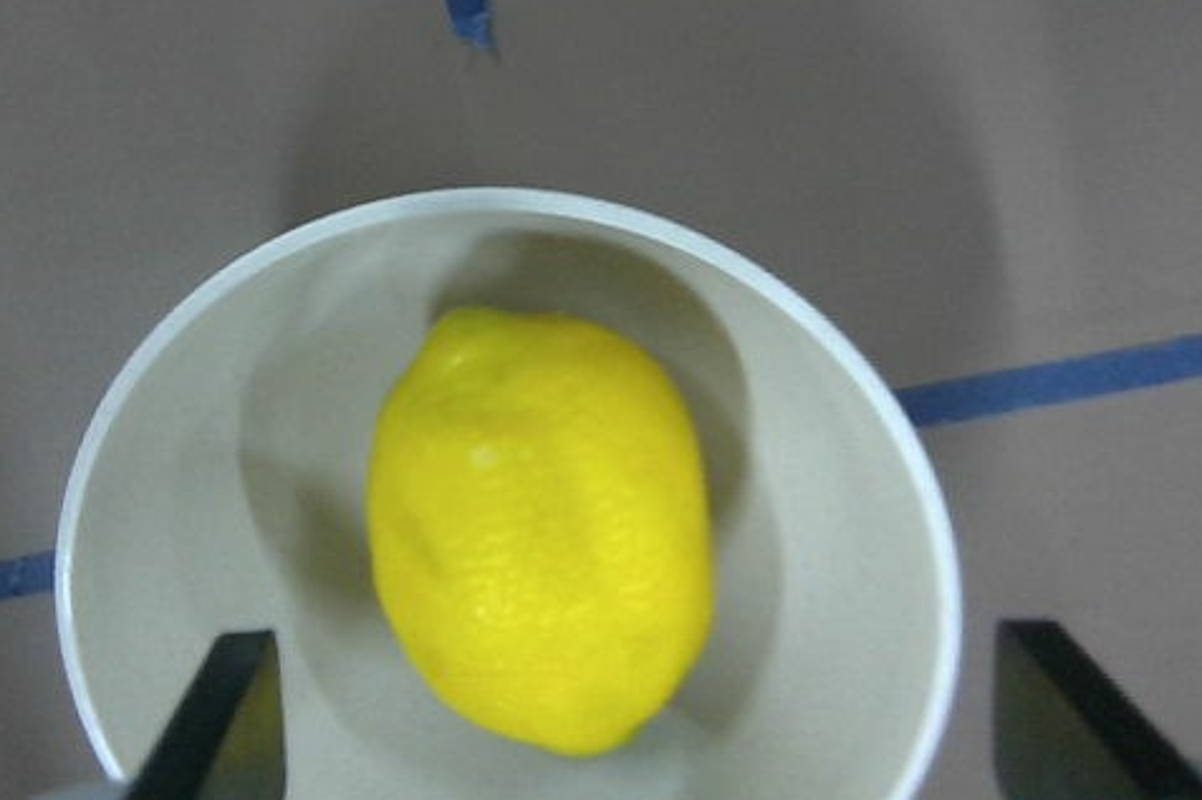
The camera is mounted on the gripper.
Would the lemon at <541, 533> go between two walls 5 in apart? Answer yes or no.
Yes.

